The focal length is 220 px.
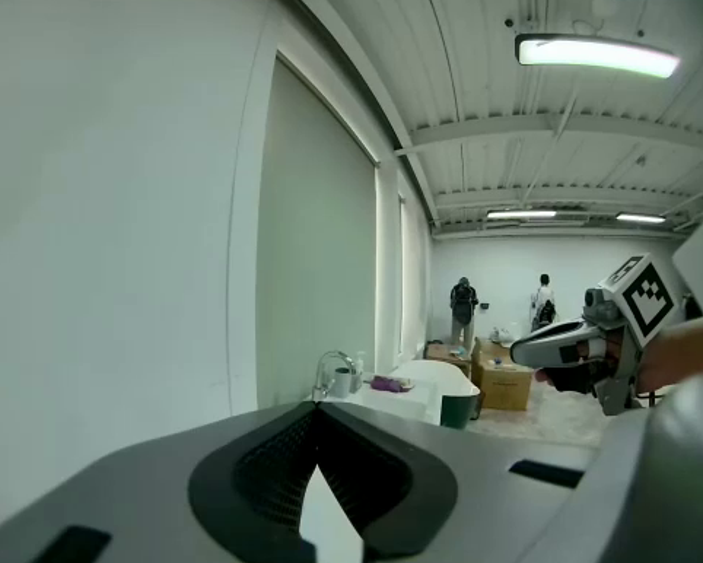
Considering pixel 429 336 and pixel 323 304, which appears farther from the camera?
pixel 429 336

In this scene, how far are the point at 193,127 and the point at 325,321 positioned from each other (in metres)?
1.029

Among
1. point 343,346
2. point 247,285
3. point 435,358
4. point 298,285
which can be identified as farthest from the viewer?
point 435,358

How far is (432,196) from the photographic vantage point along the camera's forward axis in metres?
3.179

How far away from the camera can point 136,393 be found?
0.274m

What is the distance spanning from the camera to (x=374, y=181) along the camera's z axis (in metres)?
2.039

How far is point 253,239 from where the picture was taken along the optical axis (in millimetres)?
570

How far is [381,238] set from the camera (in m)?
2.040

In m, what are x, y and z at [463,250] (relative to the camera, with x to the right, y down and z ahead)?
(2.131, -0.606, 4.047)

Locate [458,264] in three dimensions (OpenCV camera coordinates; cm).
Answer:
(204.3, -33.0, 406.4)

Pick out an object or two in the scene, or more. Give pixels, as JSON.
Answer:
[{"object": "lit ceiling lamp", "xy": [592, 54]}]

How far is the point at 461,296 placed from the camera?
11.403 feet

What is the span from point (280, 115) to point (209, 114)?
59.7 cm

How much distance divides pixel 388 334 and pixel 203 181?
1.812m

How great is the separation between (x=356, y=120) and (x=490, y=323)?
398.2 cm

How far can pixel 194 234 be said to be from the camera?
16.29 inches

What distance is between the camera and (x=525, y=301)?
141.27 inches

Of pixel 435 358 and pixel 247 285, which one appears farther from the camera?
pixel 435 358
